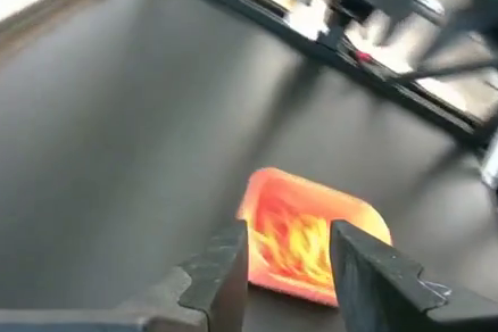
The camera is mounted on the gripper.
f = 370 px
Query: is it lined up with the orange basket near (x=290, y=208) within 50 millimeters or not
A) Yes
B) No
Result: B) No
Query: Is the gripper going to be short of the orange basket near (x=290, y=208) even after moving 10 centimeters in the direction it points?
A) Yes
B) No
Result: A) Yes
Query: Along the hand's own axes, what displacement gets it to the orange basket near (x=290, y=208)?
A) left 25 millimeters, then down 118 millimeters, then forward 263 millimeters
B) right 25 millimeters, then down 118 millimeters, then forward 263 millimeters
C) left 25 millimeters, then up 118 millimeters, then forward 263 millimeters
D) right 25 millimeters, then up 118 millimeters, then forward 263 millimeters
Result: B) right 25 millimeters, then down 118 millimeters, then forward 263 millimeters
